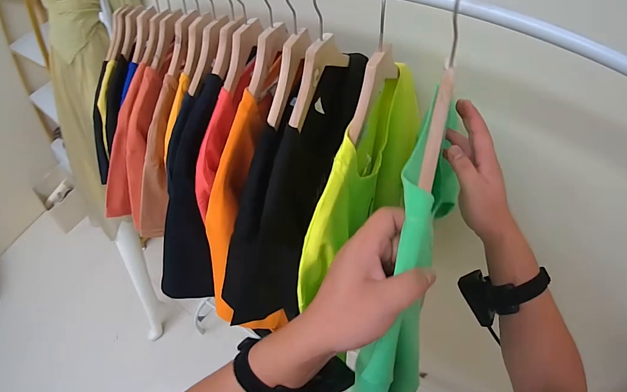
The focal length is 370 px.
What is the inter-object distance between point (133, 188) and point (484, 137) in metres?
0.503

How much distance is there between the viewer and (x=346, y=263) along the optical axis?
264 mm

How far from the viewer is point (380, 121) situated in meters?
0.491

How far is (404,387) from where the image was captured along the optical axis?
384 millimetres

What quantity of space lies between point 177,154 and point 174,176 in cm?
2.7

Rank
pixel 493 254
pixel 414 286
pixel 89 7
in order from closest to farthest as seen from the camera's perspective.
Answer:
pixel 414 286, pixel 493 254, pixel 89 7

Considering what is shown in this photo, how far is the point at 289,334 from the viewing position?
0.268m

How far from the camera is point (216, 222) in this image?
17.15 inches

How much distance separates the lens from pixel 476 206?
36.1 cm

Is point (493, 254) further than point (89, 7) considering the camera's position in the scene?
No

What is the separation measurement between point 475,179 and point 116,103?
57.8cm

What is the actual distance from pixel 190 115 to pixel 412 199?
1.009ft

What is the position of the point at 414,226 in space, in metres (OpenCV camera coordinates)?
(0.074, 0.022, 0.264)

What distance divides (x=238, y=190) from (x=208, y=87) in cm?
14.8

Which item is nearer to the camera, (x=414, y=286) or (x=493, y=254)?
(x=414, y=286)

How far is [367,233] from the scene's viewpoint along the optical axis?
268 millimetres

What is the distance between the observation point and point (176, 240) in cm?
49.7

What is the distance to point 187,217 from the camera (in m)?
0.472

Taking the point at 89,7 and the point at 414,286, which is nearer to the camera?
the point at 414,286

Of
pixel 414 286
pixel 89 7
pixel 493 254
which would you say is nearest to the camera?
pixel 414 286

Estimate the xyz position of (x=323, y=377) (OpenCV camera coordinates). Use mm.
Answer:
(6, 161, 303)

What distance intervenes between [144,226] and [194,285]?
12.5cm

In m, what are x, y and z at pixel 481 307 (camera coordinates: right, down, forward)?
(0.204, 0.138, 0.408)
